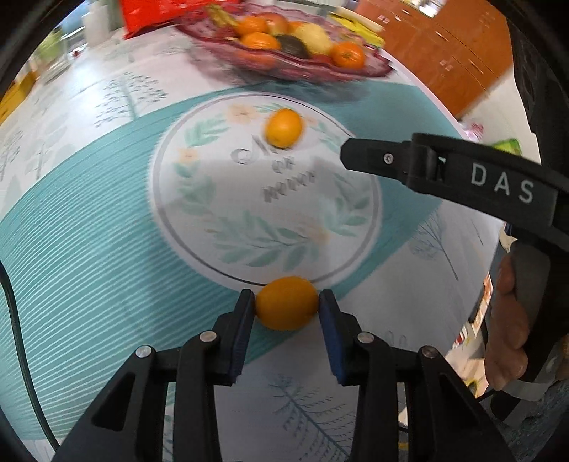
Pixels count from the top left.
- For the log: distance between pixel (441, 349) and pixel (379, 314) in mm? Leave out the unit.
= 102
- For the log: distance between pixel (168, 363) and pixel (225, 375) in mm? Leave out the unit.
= 24
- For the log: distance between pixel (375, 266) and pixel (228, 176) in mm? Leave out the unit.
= 135
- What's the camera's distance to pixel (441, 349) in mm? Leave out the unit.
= 160
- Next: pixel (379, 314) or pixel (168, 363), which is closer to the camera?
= pixel (168, 363)
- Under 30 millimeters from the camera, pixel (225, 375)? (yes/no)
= No.
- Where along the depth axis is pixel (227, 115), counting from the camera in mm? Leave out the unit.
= 175
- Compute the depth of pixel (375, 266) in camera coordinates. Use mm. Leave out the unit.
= 166
